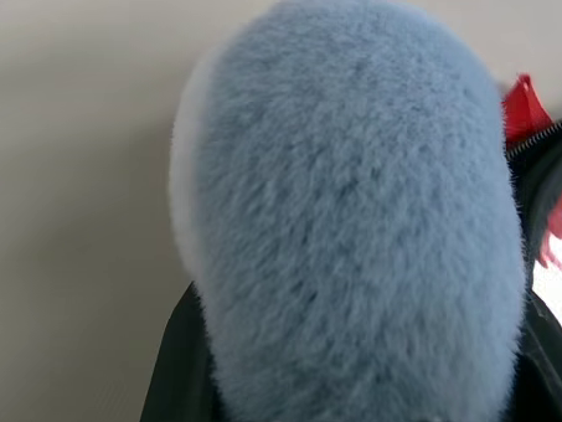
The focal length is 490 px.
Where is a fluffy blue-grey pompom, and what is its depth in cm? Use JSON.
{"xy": [346, 226], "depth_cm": 5.6}
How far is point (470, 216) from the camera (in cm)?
6.1
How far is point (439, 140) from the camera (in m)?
0.06
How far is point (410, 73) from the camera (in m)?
0.07
